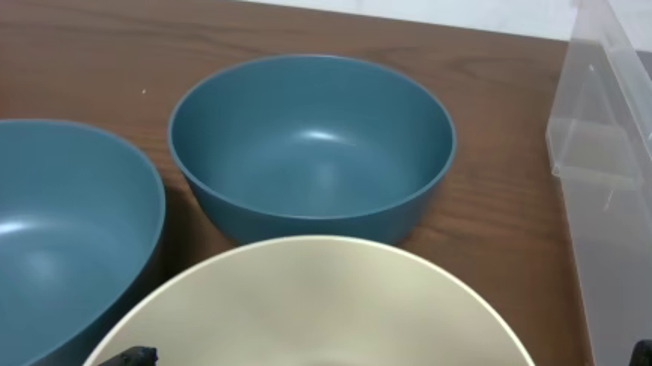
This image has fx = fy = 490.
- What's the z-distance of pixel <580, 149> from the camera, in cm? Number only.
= 31.1
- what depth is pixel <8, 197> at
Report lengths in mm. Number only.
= 309
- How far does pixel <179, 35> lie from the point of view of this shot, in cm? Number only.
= 51.9
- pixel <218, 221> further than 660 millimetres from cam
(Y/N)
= N.
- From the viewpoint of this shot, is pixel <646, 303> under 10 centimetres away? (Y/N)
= N.
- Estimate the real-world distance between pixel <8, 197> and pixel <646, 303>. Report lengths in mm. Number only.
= 345
